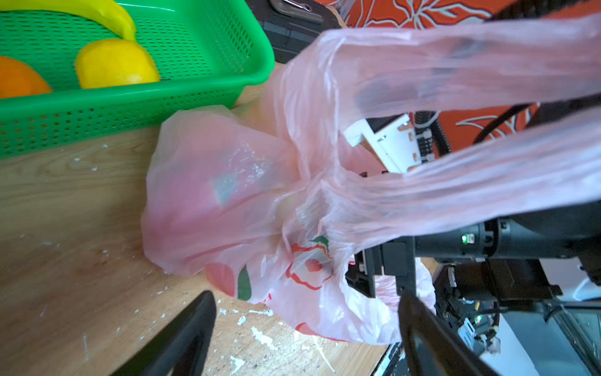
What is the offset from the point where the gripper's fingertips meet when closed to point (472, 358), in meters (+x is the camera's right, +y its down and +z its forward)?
(0.049, -0.003, -0.033)

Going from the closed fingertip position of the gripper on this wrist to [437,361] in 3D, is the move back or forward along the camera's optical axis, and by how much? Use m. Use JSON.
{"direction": "back", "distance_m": 0.025}

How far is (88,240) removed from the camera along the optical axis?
0.666 feet

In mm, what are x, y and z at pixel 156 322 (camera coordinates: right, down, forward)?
(-144, 127, 203)

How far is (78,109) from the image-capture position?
0.18 metres

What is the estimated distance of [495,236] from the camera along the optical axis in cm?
14.9

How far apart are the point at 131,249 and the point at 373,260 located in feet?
0.77

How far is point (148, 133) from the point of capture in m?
0.27

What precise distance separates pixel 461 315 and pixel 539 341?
290 mm

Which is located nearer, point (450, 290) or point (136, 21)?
point (136, 21)

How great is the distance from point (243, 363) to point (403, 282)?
190mm

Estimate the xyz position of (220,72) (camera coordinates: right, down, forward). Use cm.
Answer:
(-14.1, -16.8, 34.9)

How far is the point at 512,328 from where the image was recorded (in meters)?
0.46

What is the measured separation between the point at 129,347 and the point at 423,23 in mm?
839

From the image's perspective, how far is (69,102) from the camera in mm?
158

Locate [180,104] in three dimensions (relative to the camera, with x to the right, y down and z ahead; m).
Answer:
(-0.144, -0.082, 0.241)

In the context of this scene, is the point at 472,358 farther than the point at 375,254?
No

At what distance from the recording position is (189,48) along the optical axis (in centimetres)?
34.0

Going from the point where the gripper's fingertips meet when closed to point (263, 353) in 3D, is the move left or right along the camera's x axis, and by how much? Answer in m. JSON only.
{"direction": "left", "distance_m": 0.046}

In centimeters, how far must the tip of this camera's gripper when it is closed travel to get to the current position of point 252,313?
18.6

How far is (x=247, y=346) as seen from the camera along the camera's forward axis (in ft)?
0.75

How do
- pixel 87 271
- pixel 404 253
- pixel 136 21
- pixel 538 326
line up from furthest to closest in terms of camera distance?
pixel 538 326, pixel 136 21, pixel 87 271, pixel 404 253

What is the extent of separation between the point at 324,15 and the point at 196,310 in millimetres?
556

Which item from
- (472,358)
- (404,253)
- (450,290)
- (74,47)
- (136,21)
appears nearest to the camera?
(472,358)

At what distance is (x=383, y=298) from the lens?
0.20 m

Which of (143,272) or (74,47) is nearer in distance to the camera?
(143,272)

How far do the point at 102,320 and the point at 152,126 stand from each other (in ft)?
0.65
